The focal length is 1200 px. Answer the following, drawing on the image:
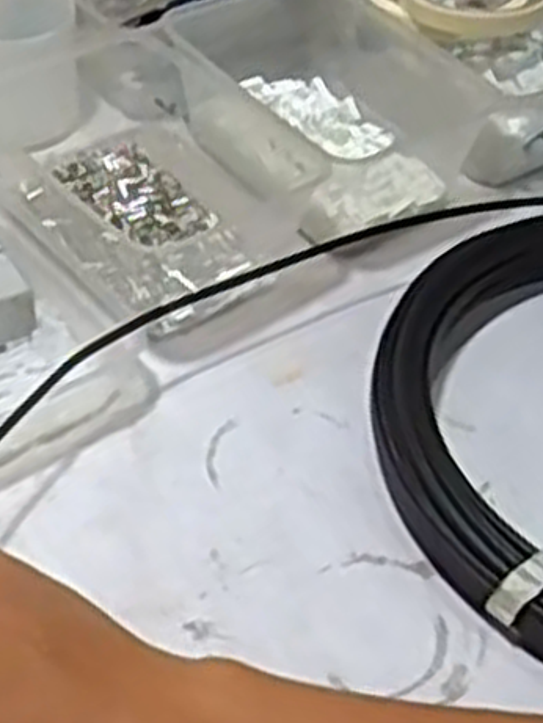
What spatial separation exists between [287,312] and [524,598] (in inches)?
8.50

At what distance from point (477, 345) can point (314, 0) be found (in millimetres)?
263

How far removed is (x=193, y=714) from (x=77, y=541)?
0.14 m

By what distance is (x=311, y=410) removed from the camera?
56.0cm

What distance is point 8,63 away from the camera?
2.178ft

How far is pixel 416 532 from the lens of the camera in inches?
19.65

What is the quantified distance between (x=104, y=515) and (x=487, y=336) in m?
0.21

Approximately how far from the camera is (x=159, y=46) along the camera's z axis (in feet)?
2.16

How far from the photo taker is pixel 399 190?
65.0cm

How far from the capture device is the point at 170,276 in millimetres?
597

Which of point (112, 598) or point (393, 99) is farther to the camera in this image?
point (393, 99)

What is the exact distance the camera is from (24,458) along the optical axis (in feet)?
1.73

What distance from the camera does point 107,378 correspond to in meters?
0.56

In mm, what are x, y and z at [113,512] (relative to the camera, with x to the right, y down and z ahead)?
(-66, 63, 504)

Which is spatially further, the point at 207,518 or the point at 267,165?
the point at 267,165

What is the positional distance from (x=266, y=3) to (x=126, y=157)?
15.2cm

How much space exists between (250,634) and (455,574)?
0.09 metres

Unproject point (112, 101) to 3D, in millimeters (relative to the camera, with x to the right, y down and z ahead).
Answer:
(-97, -158, 719)

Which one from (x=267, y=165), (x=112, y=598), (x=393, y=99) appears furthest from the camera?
(x=393, y=99)

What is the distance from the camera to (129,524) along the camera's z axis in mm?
500

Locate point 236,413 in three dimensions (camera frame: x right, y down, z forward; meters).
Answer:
(-0.016, 0.024, 0.552)

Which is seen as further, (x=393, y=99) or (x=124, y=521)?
(x=393, y=99)

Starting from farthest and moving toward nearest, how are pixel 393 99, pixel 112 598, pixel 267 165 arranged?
pixel 393 99
pixel 267 165
pixel 112 598
